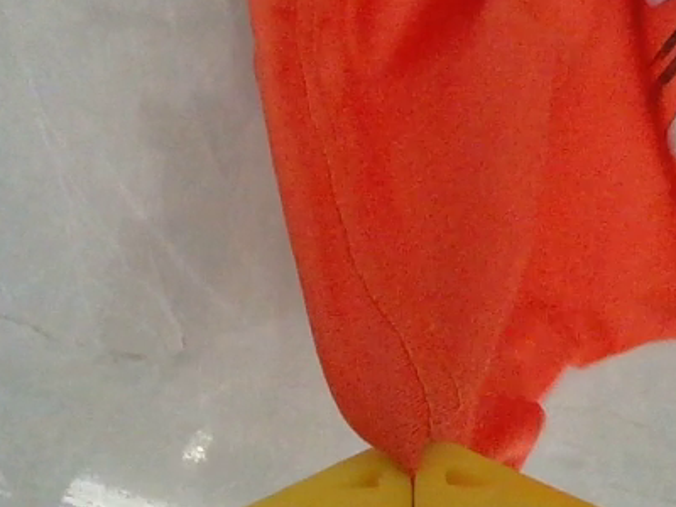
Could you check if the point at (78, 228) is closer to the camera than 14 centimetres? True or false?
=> False.
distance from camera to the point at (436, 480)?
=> Around 7.8 centimetres.
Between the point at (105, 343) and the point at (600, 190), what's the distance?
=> Around 15.3 centimetres.
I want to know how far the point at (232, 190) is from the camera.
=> Around 18.6 centimetres.
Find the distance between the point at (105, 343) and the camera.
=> Around 18.8 centimetres.
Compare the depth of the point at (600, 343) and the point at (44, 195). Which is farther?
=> The point at (600, 343).
